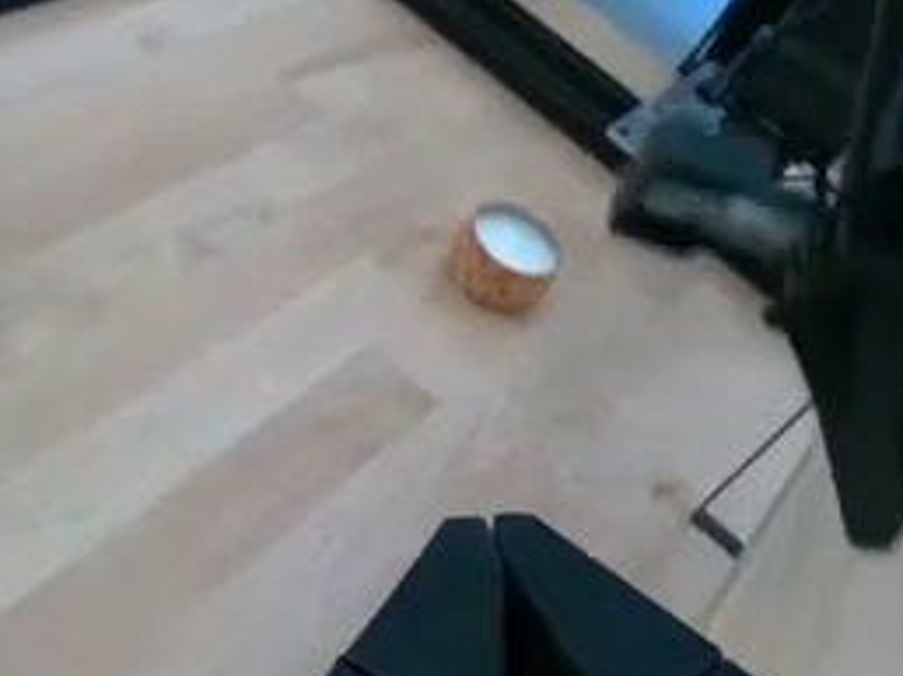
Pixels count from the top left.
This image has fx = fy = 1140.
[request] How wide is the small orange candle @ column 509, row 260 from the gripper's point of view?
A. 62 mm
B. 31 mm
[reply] A. 62 mm
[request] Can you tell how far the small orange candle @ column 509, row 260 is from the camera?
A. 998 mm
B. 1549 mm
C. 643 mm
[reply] C. 643 mm
